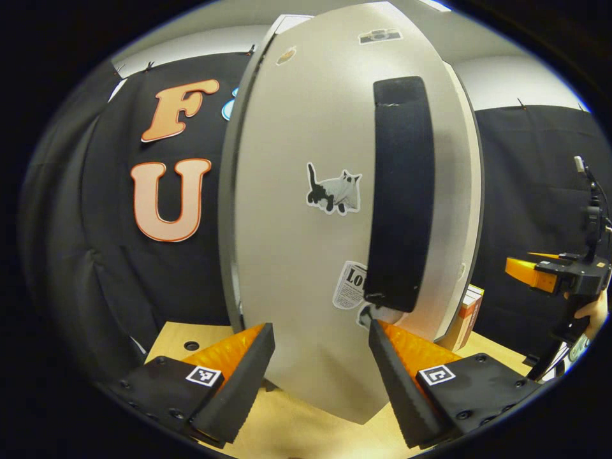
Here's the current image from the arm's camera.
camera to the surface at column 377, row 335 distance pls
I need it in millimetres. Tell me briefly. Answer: From the lens, the surface at column 377, row 335 is about 113 mm away.
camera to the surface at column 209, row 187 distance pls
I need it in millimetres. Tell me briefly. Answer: From the lens, the surface at column 209, row 187 is about 624 mm away.
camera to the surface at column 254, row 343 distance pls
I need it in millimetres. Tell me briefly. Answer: From the lens, the surface at column 254, row 343 is about 109 mm away.
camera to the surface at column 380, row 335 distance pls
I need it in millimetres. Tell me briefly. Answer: From the lens, the surface at column 380, row 335 is about 111 mm away.
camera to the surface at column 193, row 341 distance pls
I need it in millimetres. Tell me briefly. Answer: From the lens, the surface at column 193, row 341 is about 551 mm away.
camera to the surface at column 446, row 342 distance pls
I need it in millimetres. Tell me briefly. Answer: From the lens, the surface at column 446, row 342 is about 379 mm away.
